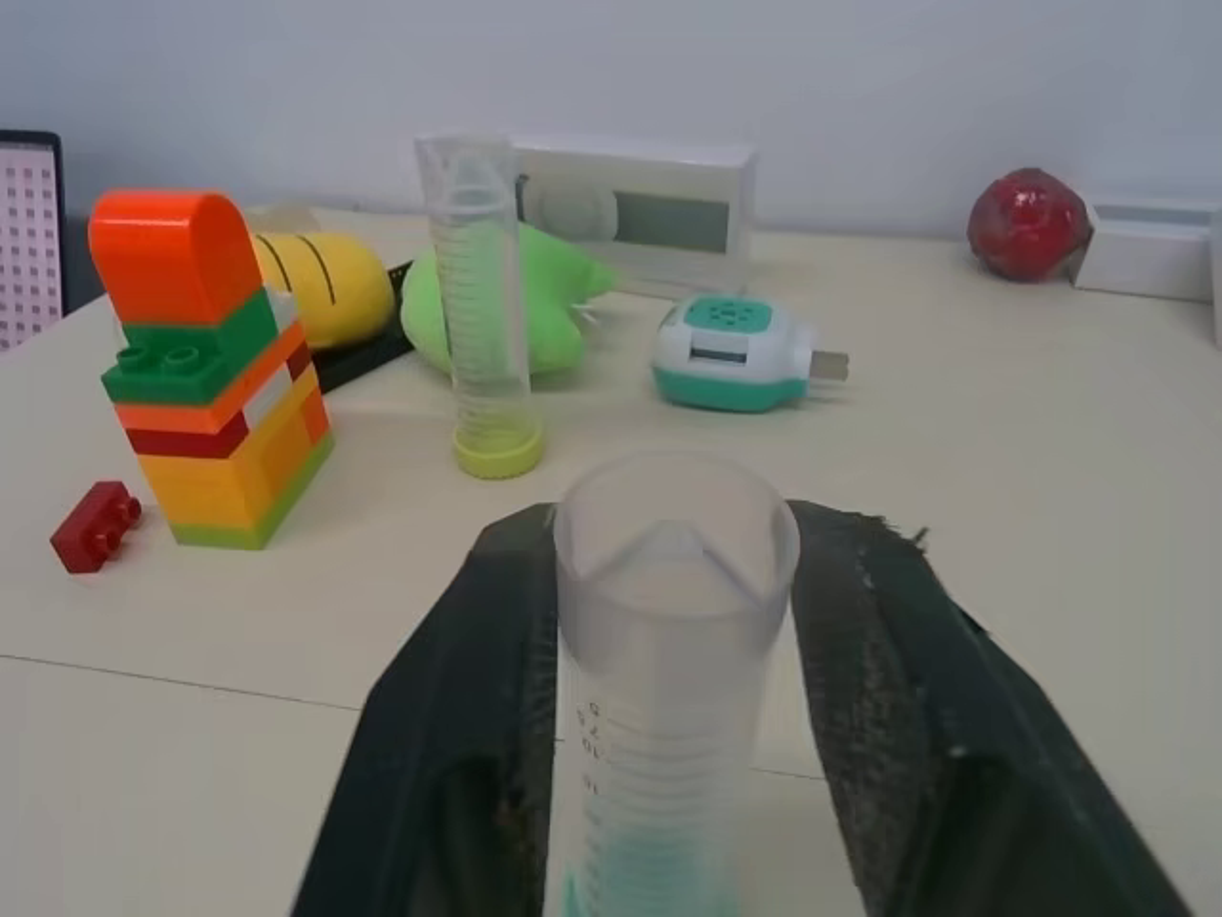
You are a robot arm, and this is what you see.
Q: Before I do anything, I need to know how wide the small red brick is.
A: 2.0 centimetres
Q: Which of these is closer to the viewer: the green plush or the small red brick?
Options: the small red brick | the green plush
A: the small red brick
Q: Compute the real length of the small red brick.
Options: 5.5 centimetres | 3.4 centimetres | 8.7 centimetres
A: 3.4 centimetres
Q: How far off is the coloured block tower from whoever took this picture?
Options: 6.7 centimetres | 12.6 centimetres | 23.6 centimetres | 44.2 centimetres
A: 23.6 centimetres
